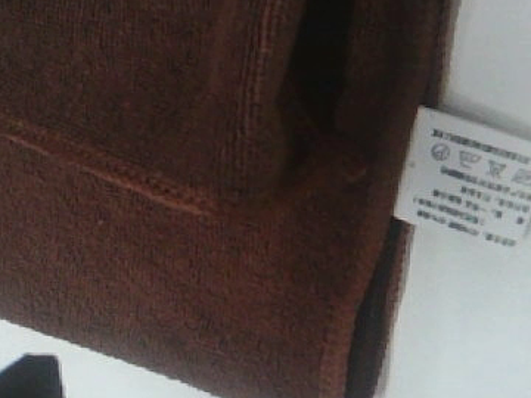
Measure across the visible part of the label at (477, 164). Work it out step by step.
Real size ≈ 2.4 cm
Opposite edges: (458, 231), (488, 128)
Size in pixels = √((488 - 458)² + (231 - 128)²) = 107 px
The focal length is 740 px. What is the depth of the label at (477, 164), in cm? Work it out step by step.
Distance from the camera = focal length · real size / size in pixels = 740 · 2.4 / 107 = 16.6 cm
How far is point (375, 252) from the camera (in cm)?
16.6
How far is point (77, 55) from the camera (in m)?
0.174
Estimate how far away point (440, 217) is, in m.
0.162
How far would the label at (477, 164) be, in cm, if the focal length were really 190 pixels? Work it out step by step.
Distance from the camera = focal length · real size / size in pixels = 190 · 2.4 / 107 = 4.3 cm
